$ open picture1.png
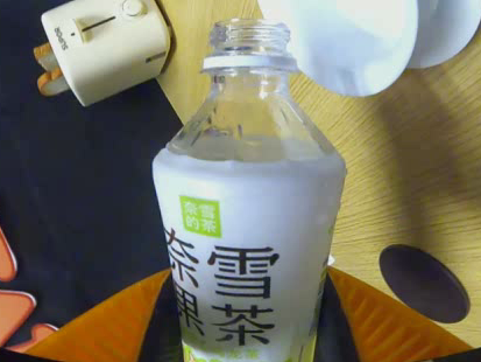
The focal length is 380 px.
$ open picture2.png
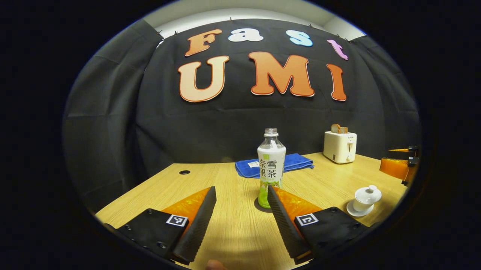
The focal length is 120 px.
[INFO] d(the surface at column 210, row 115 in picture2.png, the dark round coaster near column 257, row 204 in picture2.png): 55.0 cm
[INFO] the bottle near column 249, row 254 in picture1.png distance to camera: 9.9 cm
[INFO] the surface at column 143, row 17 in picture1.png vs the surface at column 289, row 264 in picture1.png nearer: The surface at column 289, row 264 in picture1.png
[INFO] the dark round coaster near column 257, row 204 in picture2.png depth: 27.1 cm
